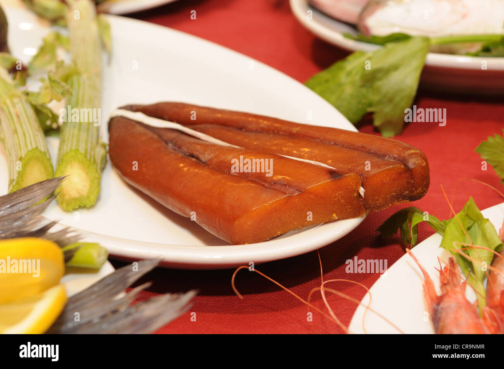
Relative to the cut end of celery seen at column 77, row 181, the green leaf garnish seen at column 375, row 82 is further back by 2.4 inches.
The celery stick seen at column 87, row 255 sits 12.1 inches from the camera.
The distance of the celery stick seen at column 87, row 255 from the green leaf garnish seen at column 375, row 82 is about 9.2 inches.
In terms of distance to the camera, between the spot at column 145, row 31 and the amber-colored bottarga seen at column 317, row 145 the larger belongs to the spot at column 145, row 31.
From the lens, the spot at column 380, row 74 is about 17.9 inches away.
